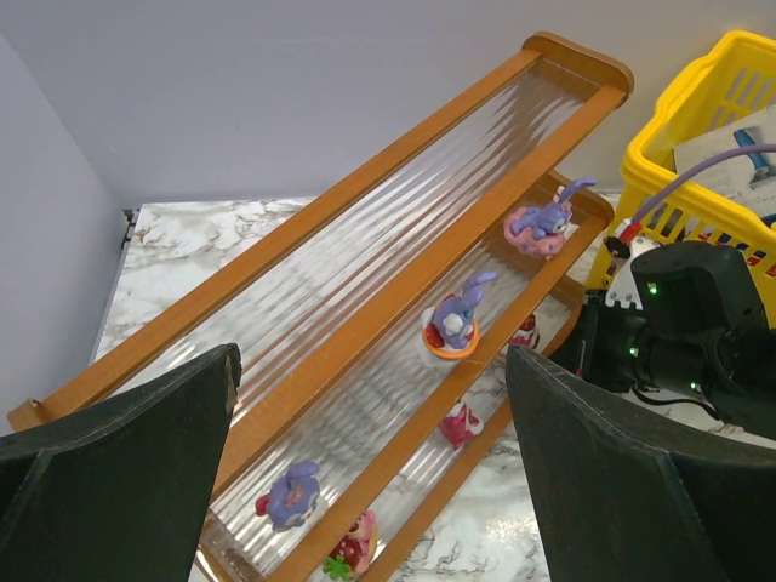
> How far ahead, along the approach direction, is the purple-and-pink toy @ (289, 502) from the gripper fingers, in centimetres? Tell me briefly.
About 1.1cm.
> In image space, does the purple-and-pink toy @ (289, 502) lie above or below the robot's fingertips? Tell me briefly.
In the photo, the purple-and-pink toy @ (289, 502) is below the robot's fingertips.
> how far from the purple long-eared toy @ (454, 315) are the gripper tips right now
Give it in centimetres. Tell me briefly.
Around 21.1cm, I'd say.
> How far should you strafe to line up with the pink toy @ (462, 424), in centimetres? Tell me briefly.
7.8cm right, roughly.
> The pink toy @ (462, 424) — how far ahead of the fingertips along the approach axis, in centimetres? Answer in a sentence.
I'd say 12.5cm.
